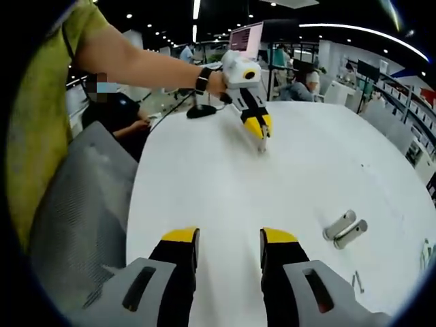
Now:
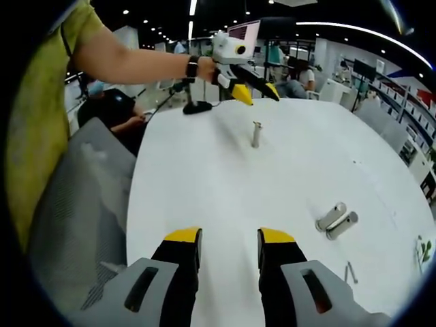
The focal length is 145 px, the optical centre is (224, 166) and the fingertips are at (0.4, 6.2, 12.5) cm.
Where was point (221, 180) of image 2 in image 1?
[225, 186]
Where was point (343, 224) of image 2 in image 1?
[351, 232]
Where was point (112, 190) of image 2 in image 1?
[115, 192]
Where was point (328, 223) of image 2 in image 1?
[336, 232]
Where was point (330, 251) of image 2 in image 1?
[338, 260]
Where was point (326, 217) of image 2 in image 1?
[334, 225]
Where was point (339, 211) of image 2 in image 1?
[348, 219]
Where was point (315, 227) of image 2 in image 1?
[323, 235]
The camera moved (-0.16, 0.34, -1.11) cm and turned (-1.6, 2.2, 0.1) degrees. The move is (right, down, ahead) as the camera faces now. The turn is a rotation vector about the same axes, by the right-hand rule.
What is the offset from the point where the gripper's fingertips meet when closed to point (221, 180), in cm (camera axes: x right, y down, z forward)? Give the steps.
Match in image 1: (225, 186)
Lens distortion: small
With the camera's turn undone = (225, 186) rotated by (1.6, -2.2, -0.1) degrees = (219, 182)
Shift in x = 219 - 221 = -2 px, too small to triangulate
Depth by eye ≈ 27.2 cm
Right of the camera = (x - centre x) · depth / focal length = (221 - 224) · 27.2 / 145 = -0.6 cm
Down from the camera = (y - centre y) · depth / focal length = (180 - 166) · 27.2 / 145 = 2.6 cm
Offset = (right, down, depth) - fingertips = (-0.6, 2.6, 27.2) - (0.4, 6.2, 12.5) = (-1.0, -3.6, 14.7) cm
Would the fingertips close on that exact spot? no
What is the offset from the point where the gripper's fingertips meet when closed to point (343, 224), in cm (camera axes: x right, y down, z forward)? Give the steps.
Match in image 1: (351, 232)
Lens distortion: too large to triangulate
Depth by eye ≈ 14.9 cm
Right of the camera ≈ 17.8 cm
Down from the camera ≈ 8.7 cm
Offset = (right, down, depth) - fingertips = (17.8, 8.7, 14.9) - (0.4, 6.2, 12.5) = (17.4, 2.5, 2.4) cm
Would the fingertips close on that exact spot? no
